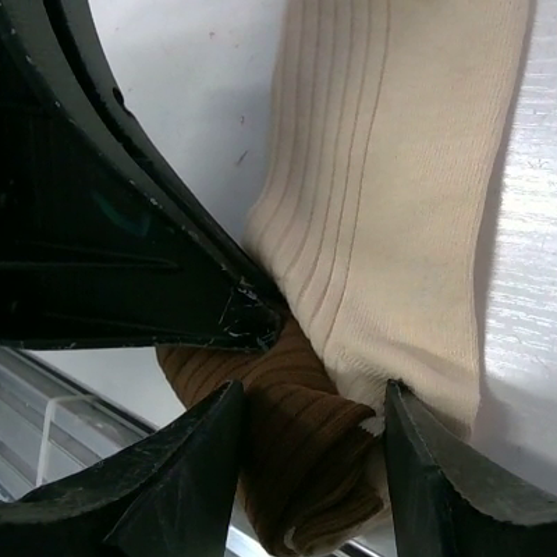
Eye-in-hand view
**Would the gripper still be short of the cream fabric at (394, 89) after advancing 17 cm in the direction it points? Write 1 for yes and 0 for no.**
0

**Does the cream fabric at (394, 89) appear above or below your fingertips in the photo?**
above

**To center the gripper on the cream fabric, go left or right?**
right

